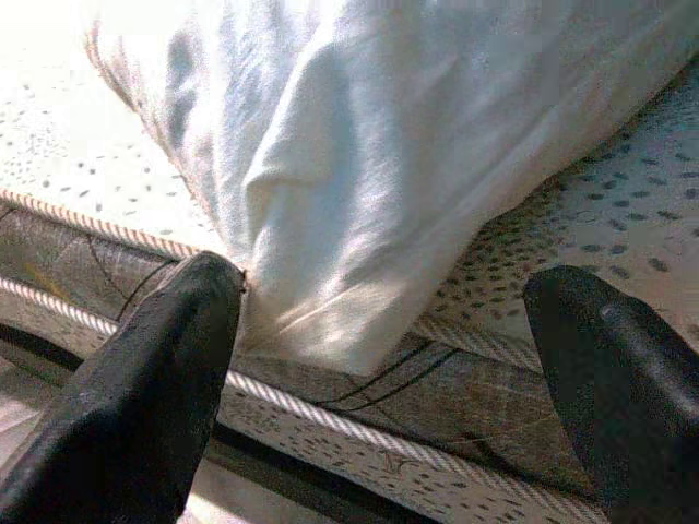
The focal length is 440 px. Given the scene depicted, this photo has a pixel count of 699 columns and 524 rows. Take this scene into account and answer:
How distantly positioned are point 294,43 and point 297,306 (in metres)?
0.06

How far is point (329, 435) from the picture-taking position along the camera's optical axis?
0.26 m

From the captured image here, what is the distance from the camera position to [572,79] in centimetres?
10.8

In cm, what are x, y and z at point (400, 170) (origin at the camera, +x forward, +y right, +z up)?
(8.7, 1.0, 1.7)

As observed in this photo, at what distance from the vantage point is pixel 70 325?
0.33 meters

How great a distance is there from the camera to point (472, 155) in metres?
0.09

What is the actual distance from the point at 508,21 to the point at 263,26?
0.05 meters

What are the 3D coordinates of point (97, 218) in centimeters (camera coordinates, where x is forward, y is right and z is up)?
(26.0, -14.8, 2.4)

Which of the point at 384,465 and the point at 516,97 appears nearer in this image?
the point at 516,97

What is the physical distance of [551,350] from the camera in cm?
9.3

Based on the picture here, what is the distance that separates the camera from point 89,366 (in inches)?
2.42

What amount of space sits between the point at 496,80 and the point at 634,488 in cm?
7.6

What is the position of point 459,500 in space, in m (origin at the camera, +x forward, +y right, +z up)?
(0.239, 0.059, -0.130)

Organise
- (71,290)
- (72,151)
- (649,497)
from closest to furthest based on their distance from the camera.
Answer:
(649,497) < (71,290) < (72,151)

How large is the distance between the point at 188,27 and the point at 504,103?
7.7 centimetres

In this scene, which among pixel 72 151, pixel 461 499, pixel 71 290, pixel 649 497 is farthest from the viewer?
pixel 72 151

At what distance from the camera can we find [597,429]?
0.08m

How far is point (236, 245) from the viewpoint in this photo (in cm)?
10.8

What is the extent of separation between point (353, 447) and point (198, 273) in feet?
0.67

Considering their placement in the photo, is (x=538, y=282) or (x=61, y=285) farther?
(x=61, y=285)

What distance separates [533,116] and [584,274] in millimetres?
37

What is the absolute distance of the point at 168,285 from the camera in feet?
0.27

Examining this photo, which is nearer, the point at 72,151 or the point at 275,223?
the point at 275,223
